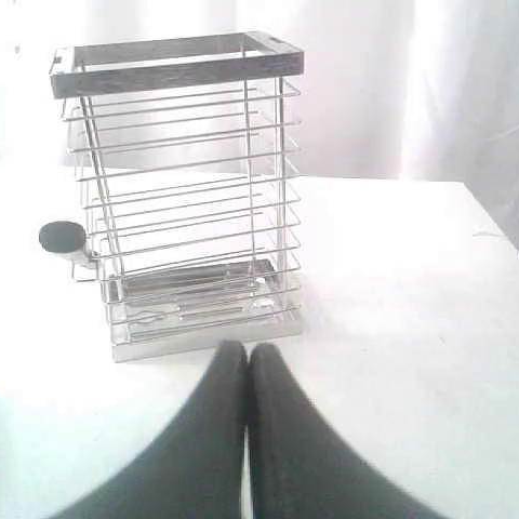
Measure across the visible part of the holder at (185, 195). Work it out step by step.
Actual size ≈ 23.9 cm
Edges: (169, 352), (173, 37)
Apparent size = sqrt((173 - 169)^2 + (352 - 37)^2) = 315 px
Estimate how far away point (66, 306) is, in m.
0.458
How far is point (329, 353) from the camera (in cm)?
40.0
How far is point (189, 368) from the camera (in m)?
0.392
